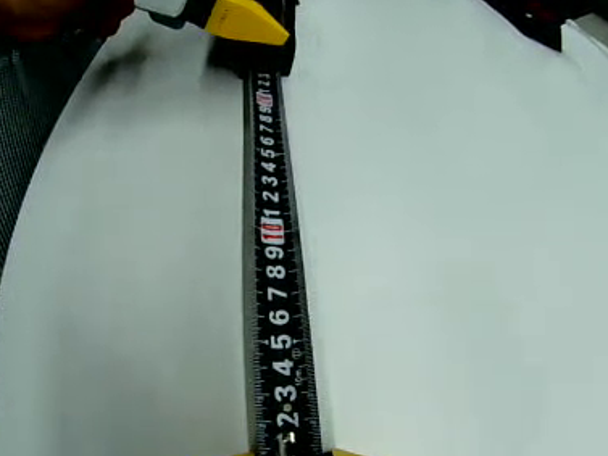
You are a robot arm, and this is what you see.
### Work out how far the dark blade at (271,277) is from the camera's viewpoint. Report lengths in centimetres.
About 13.5 cm

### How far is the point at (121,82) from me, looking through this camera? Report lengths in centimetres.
About 22.9 cm

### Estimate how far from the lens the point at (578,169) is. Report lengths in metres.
About 0.195 m

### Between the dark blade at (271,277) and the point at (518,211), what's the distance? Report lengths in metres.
About 0.147 m

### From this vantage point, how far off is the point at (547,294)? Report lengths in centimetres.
About 14.8 cm

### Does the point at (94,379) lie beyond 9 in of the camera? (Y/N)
N

